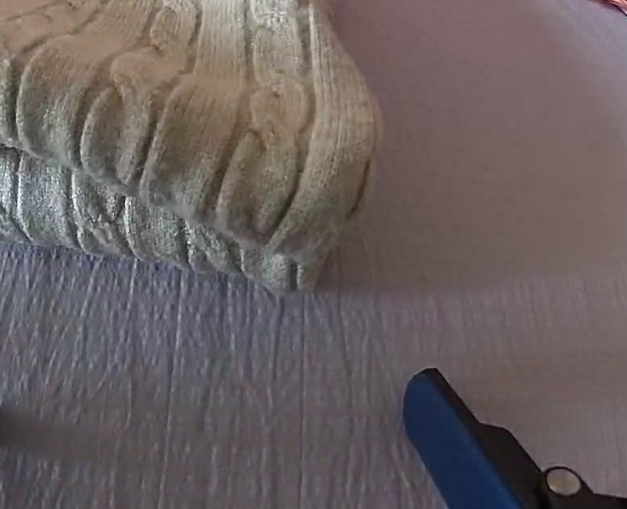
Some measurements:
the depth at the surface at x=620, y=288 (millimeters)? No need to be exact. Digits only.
142

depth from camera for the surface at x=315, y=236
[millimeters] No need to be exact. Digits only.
93

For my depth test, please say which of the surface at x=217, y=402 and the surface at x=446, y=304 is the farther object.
surface at x=446, y=304

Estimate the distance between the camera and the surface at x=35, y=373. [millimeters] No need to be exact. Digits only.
94

